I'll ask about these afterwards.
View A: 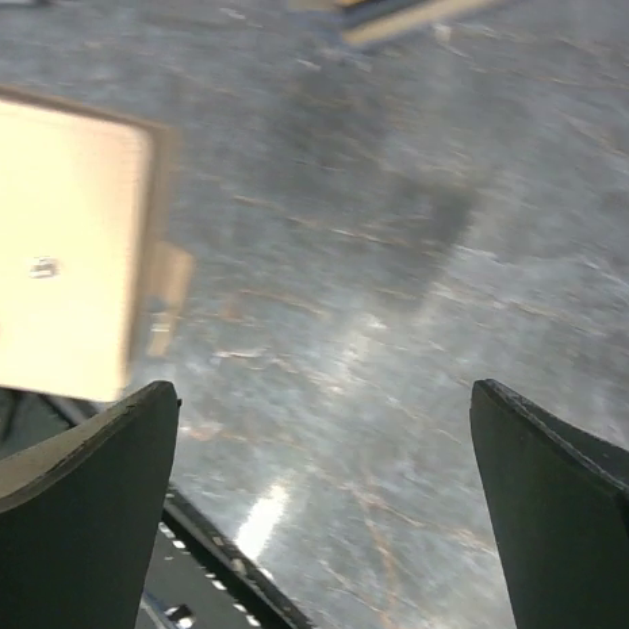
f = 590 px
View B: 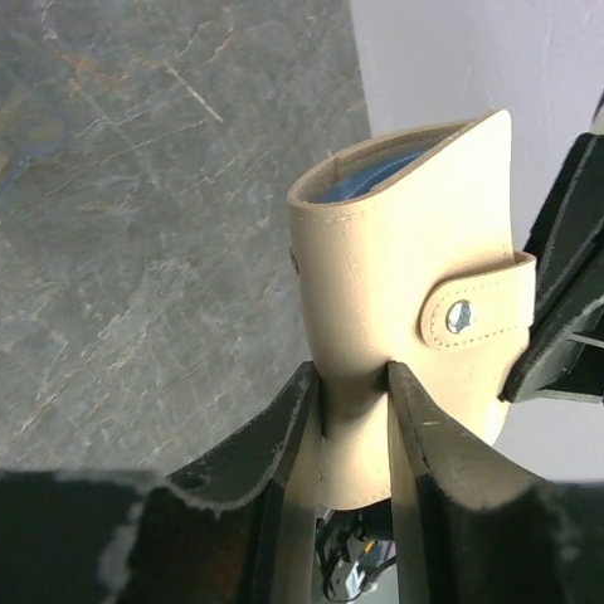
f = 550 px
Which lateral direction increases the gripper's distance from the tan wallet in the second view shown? left
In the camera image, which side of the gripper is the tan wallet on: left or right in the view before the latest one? left
